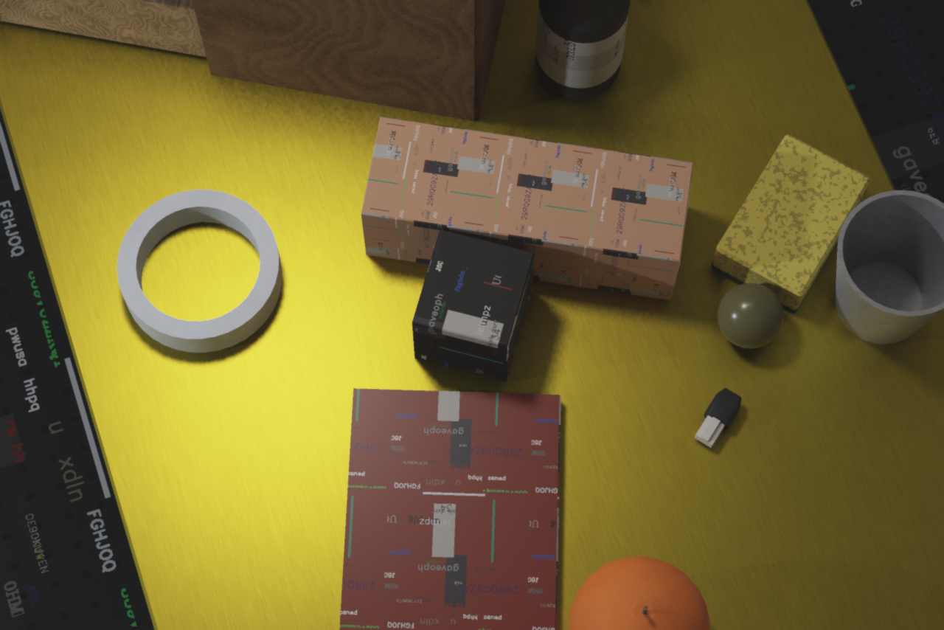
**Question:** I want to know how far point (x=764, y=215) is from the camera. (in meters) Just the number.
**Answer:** 1.26

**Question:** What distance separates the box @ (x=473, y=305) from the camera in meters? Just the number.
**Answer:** 1.20

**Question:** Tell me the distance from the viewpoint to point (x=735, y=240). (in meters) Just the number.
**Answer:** 1.25

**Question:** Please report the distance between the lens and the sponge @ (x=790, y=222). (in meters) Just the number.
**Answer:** 1.26

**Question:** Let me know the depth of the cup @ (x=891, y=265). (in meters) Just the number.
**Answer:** 1.28

